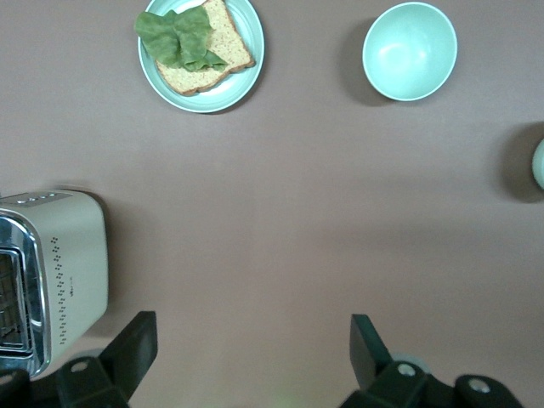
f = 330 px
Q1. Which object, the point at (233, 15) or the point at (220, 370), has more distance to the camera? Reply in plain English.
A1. I think the point at (220, 370).

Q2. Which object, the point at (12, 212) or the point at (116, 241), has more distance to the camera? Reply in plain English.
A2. I think the point at (116, 241).

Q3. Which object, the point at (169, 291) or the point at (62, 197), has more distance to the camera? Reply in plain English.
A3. I think the point at (169, 291).

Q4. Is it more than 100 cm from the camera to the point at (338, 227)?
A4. nope

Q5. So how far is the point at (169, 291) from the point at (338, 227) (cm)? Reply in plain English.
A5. Roughly 33.8 cm.

